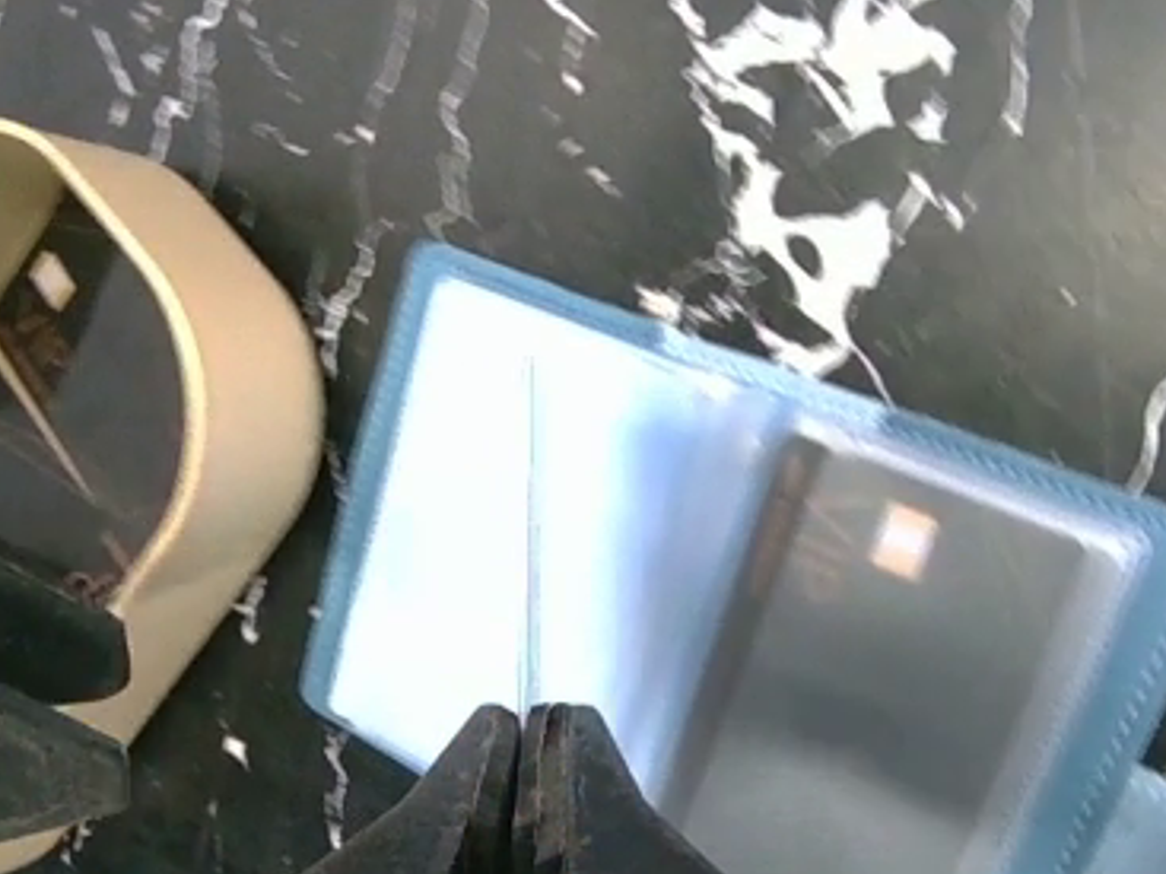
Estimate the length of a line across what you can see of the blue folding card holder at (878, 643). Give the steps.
Real size ~ 15.8 cm
Edge pixels: (352, 481), (1136, 761)
Apparent size = sqrt((1136 - 352)**2 + (761 - 481)**2) = 832 px
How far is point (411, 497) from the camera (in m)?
0.250
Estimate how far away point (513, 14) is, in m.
0.234
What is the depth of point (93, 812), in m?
0.187
